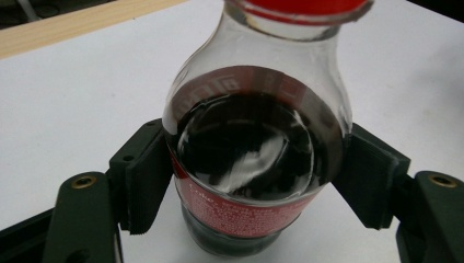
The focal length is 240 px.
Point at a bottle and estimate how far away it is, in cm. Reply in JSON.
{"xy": [256, 115], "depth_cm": 6.8}
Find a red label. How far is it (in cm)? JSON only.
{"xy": [241, 220], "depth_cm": 7.9}
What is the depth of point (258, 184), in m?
0.07
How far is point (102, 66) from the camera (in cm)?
23.7
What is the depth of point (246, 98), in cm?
6.8
